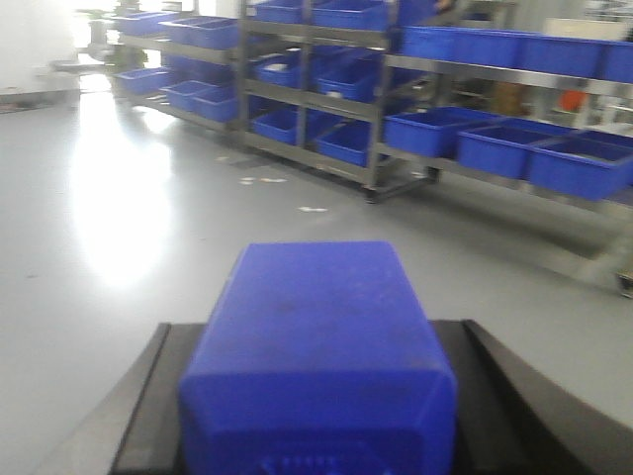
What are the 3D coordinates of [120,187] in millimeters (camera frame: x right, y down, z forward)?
(-1130, -191, 2856)

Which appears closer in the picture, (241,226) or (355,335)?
(355,335)

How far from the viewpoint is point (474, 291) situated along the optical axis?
80.81 inches

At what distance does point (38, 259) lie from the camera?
2127mm

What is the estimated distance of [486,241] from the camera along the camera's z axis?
245.5cm

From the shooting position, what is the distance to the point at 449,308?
1.975 m

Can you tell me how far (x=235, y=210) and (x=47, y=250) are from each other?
0.903 metres

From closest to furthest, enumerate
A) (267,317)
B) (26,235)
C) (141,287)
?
(267,317) < (141,287) < (26,235)

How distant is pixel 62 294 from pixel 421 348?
6.784 ft

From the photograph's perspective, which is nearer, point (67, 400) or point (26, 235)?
point (67, 400)

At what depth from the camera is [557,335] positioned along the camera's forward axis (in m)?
1.813

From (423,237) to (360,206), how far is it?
40.3 cm

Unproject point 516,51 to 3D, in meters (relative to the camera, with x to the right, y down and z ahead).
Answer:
(0.781, -0.653, 1.911)

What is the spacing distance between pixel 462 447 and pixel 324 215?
8.426 feet

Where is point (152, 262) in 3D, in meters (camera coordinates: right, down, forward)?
(-0.701, 0.183, 2.123)

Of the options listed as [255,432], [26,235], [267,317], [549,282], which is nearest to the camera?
[255,432]

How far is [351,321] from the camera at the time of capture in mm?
91

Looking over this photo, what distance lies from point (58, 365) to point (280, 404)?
5.708 ft

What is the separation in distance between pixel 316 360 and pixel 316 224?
8.153 ft

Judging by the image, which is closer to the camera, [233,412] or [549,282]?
[233,412]

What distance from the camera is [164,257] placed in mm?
2149

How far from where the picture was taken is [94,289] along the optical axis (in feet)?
6.335

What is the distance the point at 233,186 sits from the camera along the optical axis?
9.473 feet
